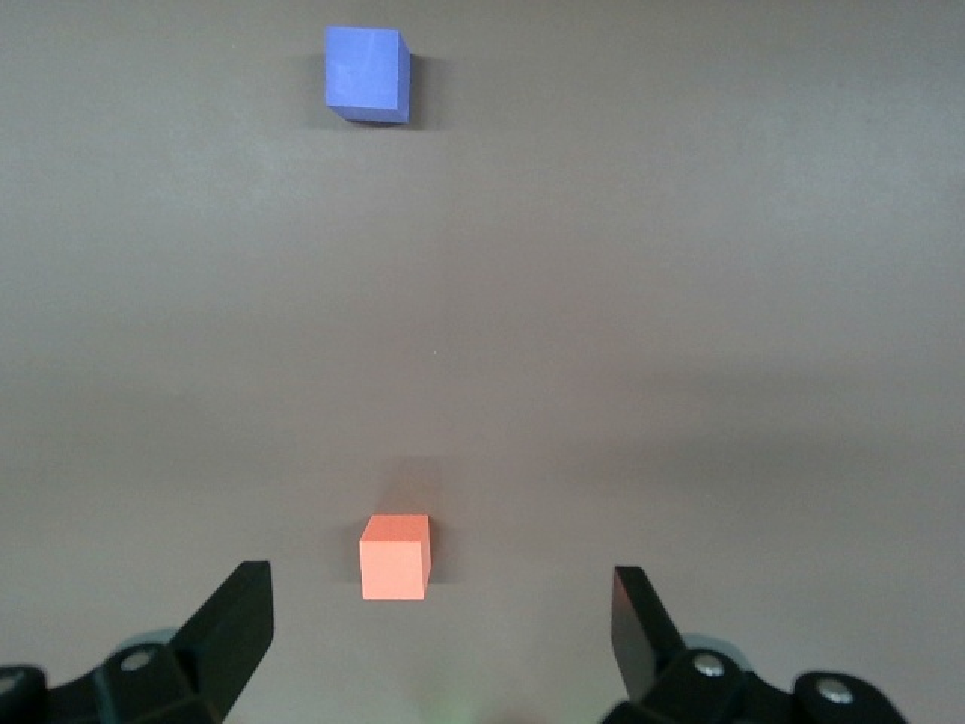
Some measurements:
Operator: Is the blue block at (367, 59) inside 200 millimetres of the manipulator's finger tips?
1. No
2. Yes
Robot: 1
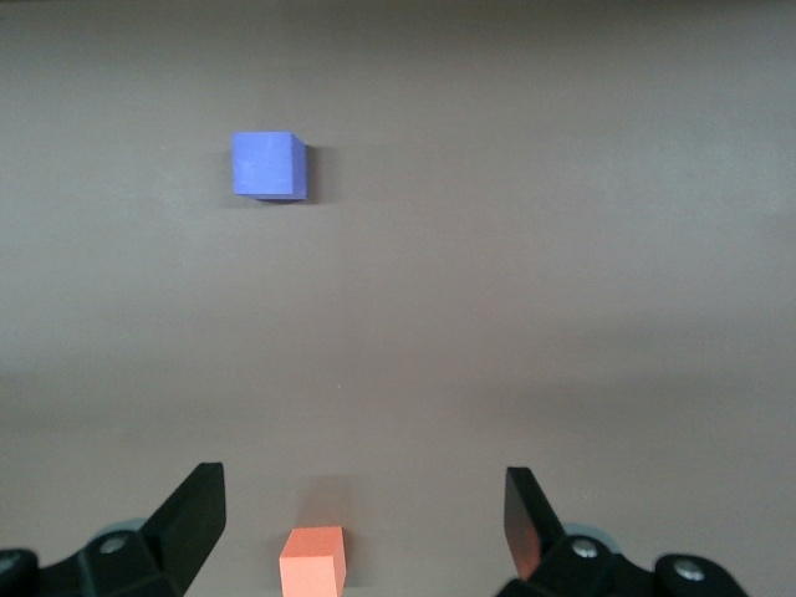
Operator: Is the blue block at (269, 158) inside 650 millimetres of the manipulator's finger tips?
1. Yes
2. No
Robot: 1
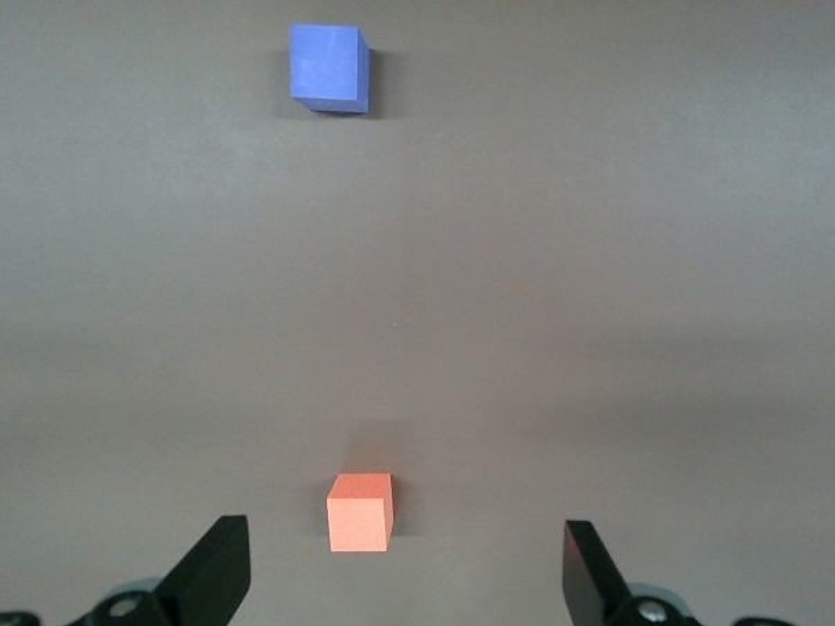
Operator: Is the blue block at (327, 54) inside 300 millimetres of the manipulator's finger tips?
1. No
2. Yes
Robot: 1
